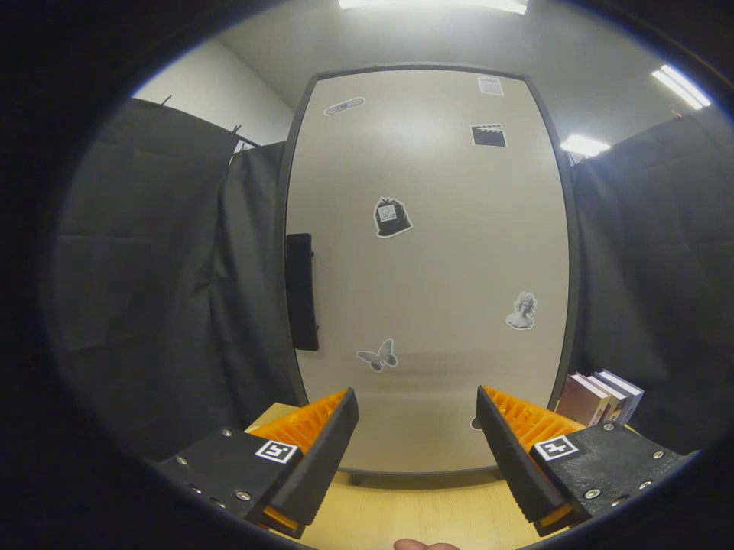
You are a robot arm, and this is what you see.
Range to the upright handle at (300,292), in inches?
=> 11.1 in
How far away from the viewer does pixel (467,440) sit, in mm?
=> 262 mm
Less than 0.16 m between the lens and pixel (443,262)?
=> no
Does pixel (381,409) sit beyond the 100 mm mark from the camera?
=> yes
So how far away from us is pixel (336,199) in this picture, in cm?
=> 28.0 cm
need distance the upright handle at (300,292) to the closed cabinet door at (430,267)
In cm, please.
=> 14.9 cm
